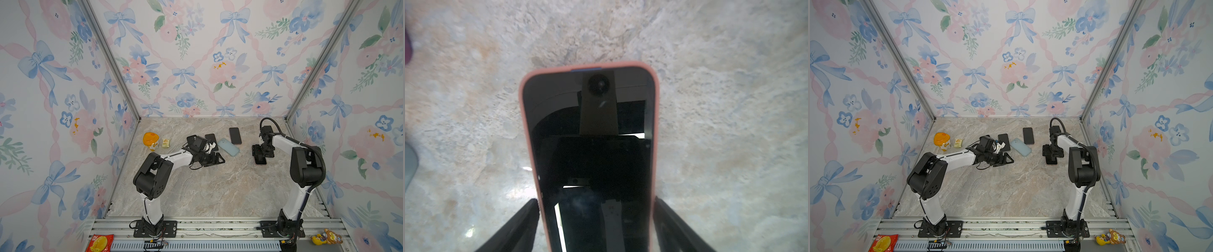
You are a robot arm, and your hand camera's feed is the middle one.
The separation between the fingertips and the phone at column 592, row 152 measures 0.036m.
